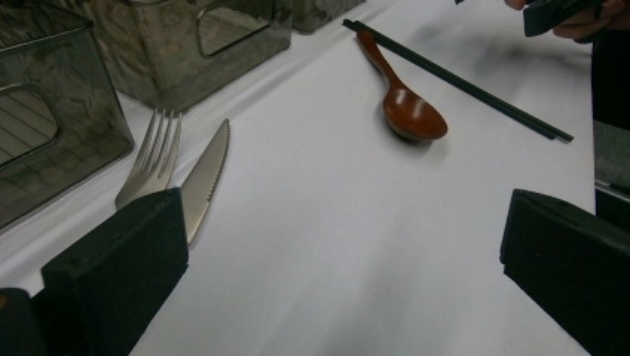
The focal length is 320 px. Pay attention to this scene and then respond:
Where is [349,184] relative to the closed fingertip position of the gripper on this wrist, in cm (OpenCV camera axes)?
(1.2, -0.4, 8.7)

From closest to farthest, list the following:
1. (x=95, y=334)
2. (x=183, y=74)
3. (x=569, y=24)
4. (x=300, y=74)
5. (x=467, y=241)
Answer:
(x=95, y=334) < (x=467, y=241) < (x=183, y=74) < (x=300, y=74) < (x=569, y=24)

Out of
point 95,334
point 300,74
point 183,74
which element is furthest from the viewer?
point 300,74

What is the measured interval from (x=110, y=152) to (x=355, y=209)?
0.148 m

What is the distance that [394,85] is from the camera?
0.255 m

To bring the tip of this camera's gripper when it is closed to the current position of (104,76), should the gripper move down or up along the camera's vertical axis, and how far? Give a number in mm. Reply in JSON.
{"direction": "up", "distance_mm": 61}

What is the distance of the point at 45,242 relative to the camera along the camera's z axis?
157 mm

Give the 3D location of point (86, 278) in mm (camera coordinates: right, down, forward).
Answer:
(-38, 17, 53)

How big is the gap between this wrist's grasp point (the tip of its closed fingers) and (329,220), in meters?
0.069

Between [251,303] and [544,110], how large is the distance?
28.5 cm

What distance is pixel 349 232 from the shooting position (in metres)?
0.177

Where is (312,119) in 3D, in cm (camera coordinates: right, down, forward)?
(-0.2, -4.4, 24.0)

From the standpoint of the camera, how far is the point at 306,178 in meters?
0.200

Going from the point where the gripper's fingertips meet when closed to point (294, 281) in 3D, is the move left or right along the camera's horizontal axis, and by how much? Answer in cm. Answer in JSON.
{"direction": "left", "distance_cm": 1.9}

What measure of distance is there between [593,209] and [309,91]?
0.212 metres

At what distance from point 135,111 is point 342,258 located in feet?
0.581

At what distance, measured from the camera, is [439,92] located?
28.1cm

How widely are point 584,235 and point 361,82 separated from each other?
0.236m

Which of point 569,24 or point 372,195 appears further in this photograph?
point 569,24

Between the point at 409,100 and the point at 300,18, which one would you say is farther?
the point at 300,18

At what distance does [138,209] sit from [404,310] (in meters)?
0.126

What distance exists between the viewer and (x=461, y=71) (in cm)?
30.7

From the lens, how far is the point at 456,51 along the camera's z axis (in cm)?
33.7

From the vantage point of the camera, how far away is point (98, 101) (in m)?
0.169

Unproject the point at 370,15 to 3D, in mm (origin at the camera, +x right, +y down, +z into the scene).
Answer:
(65, -192, 379)

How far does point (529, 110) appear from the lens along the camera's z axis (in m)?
0.273

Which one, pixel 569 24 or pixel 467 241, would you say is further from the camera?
pixel 569 24
